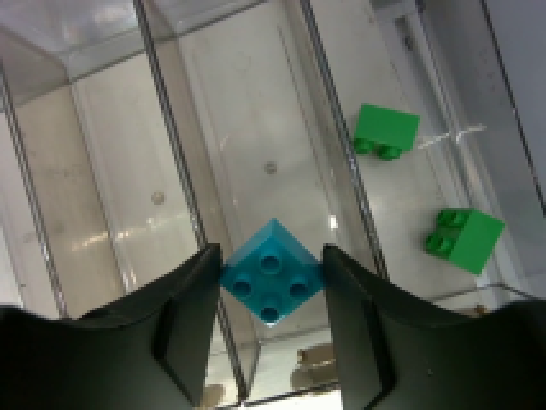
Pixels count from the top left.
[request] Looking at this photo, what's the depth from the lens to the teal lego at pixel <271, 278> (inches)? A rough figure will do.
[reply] Looks like 5 in.
